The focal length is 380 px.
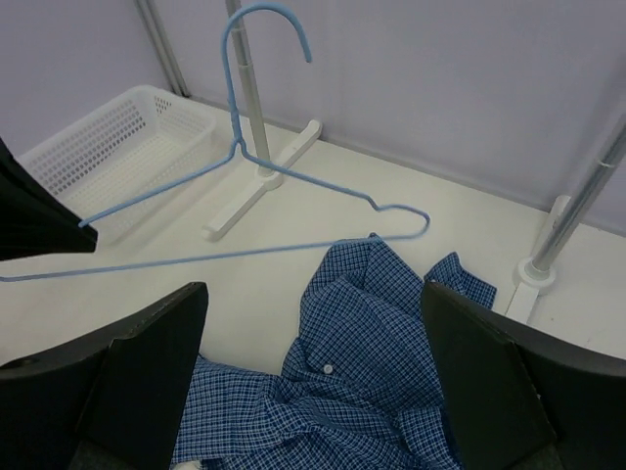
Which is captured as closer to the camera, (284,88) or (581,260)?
(581,260)

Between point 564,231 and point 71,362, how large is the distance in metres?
0.567

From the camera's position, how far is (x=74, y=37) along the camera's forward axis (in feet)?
2.468

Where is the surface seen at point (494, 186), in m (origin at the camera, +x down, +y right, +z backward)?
(-0.102, 0.344, -0.739)

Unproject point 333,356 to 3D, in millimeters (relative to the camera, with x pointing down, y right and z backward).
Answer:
(164, 23, -536)

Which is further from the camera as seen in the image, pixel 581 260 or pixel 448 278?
pixel 581 260

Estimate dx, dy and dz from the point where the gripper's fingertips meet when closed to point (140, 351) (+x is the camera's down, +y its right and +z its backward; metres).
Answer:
(0.008, -0.042, 0.055)

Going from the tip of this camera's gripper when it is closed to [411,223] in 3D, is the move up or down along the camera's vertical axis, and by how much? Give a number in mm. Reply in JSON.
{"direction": "up", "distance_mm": 47}

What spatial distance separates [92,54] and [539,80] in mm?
848

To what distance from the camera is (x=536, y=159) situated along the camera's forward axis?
65.6 cm

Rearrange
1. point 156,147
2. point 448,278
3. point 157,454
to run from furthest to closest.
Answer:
point 156,147
point 448,278
point 157,454

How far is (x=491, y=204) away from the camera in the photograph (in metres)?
0.712

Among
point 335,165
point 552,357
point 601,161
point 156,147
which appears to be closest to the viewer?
point 552,357

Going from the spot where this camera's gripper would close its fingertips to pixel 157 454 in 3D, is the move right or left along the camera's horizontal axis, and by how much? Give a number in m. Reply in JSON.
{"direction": "left", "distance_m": 0.042}

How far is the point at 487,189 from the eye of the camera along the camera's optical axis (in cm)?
74.3

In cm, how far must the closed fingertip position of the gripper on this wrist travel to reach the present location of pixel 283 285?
49.4

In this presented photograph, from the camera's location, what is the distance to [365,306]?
53.3 cm

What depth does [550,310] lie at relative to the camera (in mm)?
579

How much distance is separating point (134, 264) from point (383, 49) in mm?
575

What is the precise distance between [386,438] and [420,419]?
4.5cm

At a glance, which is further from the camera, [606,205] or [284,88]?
[284,88]

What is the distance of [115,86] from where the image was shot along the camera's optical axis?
0.867 m

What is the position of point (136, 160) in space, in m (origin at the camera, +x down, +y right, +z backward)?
(-0.177, -0.405, -0.854)

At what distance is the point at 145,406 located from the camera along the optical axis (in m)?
0.097

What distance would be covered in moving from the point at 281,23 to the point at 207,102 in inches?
14.27

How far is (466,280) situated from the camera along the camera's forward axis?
1.980 ft

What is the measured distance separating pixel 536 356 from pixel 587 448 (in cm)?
1.7
